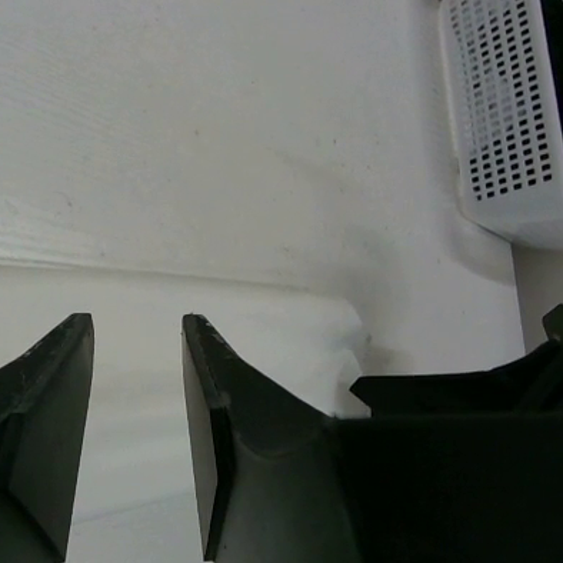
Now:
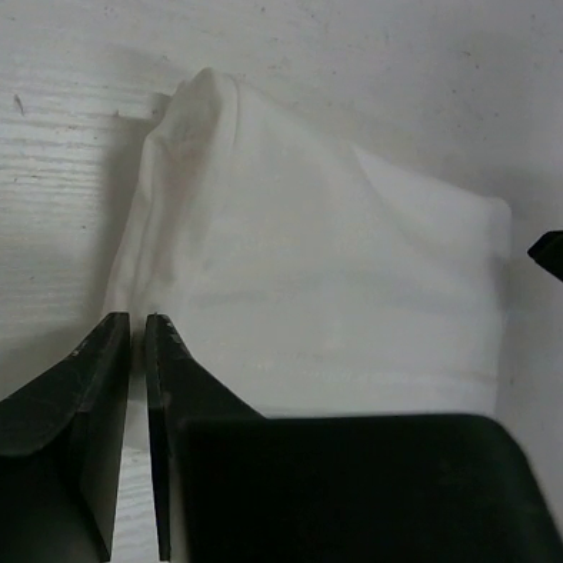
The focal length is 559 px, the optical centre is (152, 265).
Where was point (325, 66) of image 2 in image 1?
[199, 259]
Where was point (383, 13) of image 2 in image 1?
[234, 225]
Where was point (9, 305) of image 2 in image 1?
hidden
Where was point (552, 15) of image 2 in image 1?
[337, 224]
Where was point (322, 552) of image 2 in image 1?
on the gripper
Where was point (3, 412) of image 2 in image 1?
on the gripper
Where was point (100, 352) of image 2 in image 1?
on the gripper
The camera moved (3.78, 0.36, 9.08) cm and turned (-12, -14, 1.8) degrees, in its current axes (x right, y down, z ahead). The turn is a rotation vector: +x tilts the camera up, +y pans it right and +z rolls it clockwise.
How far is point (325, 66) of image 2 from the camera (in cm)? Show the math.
Match in image 1: (199, 259)
Lens distortion: small
With the camera's turn undone = (199, 259) rotated by (12, 14, -1.8) degrees = (344, 132)
Parallax in y = 132 - 66 = 66 px
Pixels from centre = 132 - 265 = -133 px
Depth = (focal length × move down - pixels from centre × move ahead) / parallax = (559 × 0.36 - (-133) × 9.08) / 66 = (201.24 - (-1207.64)) / 66 = 1408.88 / 66 = 21.3 cm
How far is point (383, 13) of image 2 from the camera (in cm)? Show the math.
Match in image 1: (234, 225)
Lens distortion: small
With the camera's turn undone = (234, 225) rotated by (12, 14, -1.8) degrees = (385, 91)
Parallax in y = 91 - 13 = 78 px
Pixels from centre = 91 - 265 = -174 px
Depth = (focal length × move down - pixels from centre × move ahead) / parallax = (559 × 0.36 - (-174) × 9.08) / 78 = (201.24 - (-1579.92)) / 78 = 1781.16 / 78 = 22.8 cm
